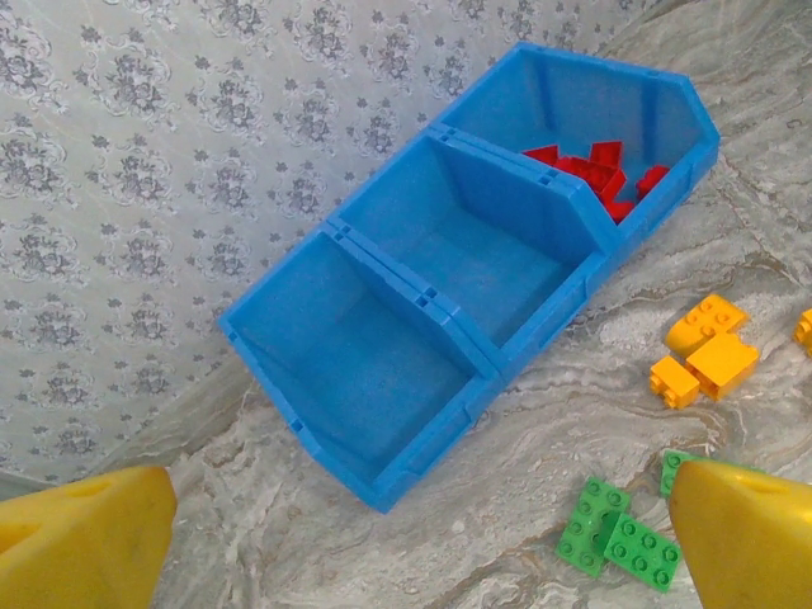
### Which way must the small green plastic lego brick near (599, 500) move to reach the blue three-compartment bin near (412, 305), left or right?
left

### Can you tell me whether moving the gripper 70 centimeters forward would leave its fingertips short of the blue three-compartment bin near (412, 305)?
no

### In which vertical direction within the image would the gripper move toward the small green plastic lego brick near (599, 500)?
down

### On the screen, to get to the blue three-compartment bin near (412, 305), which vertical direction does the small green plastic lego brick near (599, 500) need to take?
up

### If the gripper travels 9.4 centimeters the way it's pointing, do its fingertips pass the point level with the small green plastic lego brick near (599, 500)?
no

